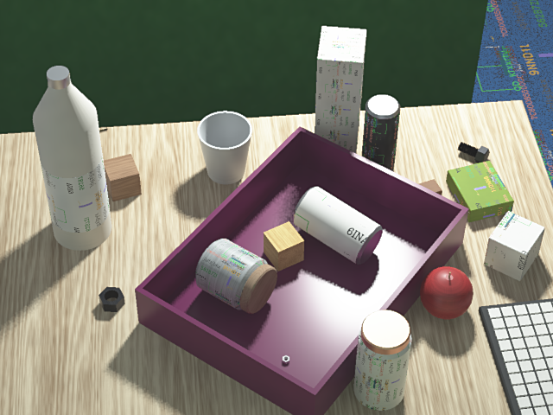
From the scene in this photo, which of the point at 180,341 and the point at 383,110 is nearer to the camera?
the point at 180,341

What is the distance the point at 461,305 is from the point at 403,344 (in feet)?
0.63

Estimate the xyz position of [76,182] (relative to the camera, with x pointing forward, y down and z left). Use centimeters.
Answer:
(177.8, -3.5, 28.2)

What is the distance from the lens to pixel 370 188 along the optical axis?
193.7 cm

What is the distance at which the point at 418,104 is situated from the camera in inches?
98.85

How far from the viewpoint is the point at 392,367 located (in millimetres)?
1616

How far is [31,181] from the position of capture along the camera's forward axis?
6.494 feet

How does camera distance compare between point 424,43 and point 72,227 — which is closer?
point 72,227

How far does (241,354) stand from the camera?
65.77 inches

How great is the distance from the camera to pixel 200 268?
1.77 meters

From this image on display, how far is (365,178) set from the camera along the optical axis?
6.334 ft

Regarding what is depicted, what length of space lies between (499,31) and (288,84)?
142.6cm

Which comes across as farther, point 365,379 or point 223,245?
point 223,245

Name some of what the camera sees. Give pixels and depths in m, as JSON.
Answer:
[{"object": "cup", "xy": [225, 137], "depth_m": 1.987}, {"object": "jar", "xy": [236, 276], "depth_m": 1.752}]

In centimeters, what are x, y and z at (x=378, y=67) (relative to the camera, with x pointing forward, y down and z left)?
(242.8, -27.0, -19.5)

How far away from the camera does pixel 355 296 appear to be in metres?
1.82

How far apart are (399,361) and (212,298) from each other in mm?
329

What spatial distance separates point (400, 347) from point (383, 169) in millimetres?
381
